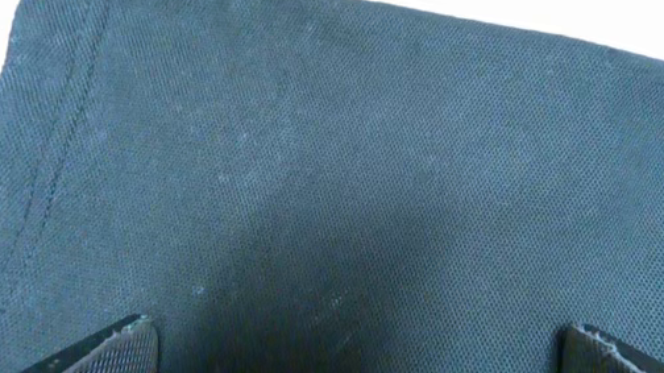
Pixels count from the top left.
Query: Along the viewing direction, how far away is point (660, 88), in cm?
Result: It's roughly 11.3 cm from the lens.
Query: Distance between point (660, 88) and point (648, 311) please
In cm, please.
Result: Around 6.3 cm.
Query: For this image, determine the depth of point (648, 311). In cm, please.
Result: Point (648, 311) sits about 9.4 cm away.
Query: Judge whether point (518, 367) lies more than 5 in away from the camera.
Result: No.
